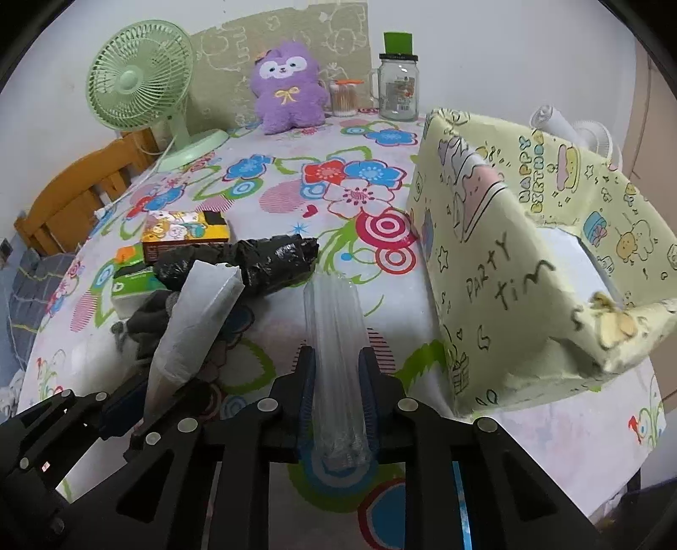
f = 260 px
Prompt: What's the depth to the yellow box at (529, 237)? Report lengths in mm. Digits only.
Response: 55

Prompt: From the camera, how far is the black bag roll at (254, 262)? Report lengths in mm. Digits only.
Response: 160

Prompt: does the spot at pixel (280, 109) sit further than 200 mm away from the lens
Response: yes

